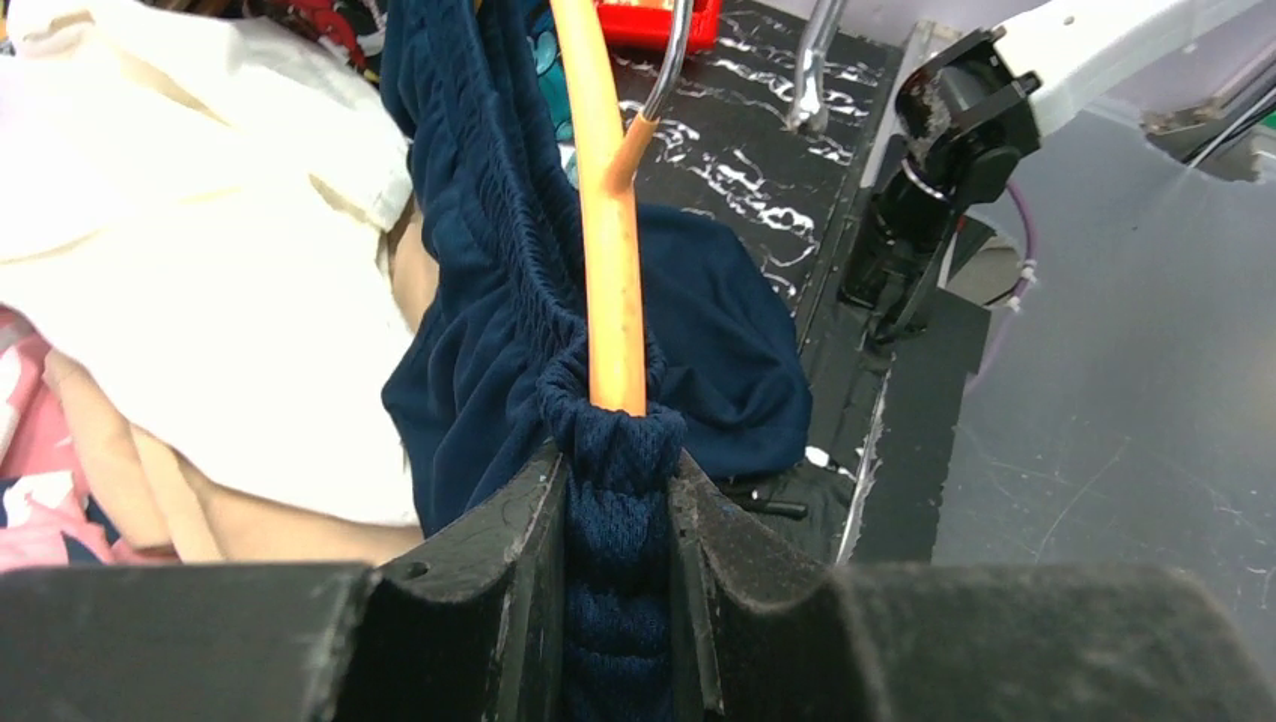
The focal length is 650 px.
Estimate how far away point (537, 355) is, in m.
0.16
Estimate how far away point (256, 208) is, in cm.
38.9
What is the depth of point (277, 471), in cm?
32.5
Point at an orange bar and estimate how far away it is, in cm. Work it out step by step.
Pixel: (613, 279)
Edges: (583, 209), (634, 204)
Apparent size = √((634 - 583)² + (209 - 204)²) = 51 px
True size ≈ 1.1 cm
Depth = focal length · true size / apparent size = 650 · 1.1 / 51 = 14.0 cm
